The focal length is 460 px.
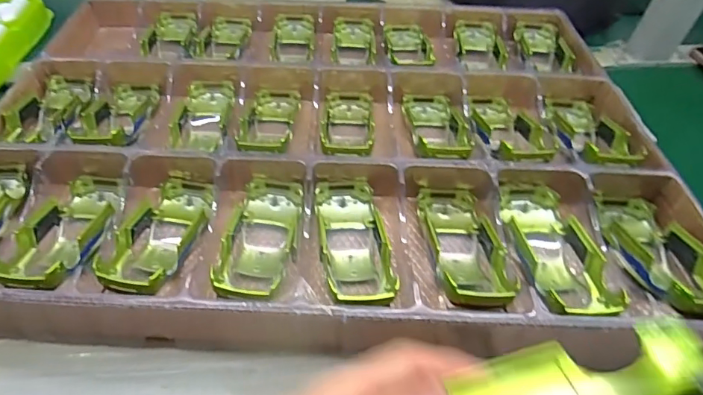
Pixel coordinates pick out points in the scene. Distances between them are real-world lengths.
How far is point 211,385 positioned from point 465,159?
0.938 feet

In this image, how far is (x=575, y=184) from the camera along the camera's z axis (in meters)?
0.423

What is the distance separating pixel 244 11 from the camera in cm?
61.3

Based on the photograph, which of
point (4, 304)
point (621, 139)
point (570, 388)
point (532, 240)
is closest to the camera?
point (570, 388)

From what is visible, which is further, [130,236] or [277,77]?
[277,77]

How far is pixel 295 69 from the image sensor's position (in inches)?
20.33

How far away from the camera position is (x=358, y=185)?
431 mm

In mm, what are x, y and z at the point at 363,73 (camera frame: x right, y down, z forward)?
(12, -137, 502)

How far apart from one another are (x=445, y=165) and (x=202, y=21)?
15.26 inches

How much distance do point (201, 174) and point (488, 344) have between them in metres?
0.282

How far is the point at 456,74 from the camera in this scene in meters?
0.513

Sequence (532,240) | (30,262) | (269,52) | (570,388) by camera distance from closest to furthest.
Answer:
(570,388) < (30,262) < (532,240) < (269,52)

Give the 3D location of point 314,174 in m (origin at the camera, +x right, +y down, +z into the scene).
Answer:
(-0.034, -0.021, 0.409)

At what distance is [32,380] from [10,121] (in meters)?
0.270

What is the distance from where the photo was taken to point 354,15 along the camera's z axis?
0.617 metres

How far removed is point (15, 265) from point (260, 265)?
18.8 centimetres

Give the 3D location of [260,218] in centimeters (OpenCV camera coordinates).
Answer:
(-8.2, 1.8, 40.5)

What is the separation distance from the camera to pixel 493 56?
613 mm

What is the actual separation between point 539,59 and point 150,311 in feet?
1.873

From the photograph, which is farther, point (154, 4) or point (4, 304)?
point (154, 4)

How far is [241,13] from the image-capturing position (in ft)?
2.010

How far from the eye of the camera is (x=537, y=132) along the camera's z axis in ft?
1.554

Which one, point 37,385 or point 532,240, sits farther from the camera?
point 532,240
